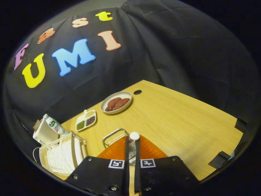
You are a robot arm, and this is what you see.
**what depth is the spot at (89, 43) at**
61.8 cm

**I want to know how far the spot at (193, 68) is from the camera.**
59.3 cm

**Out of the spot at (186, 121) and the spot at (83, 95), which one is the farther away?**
the spot at (83, 95)

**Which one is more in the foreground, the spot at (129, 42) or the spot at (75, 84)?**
the spot at (75, 84)

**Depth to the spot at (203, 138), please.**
16.2 cm

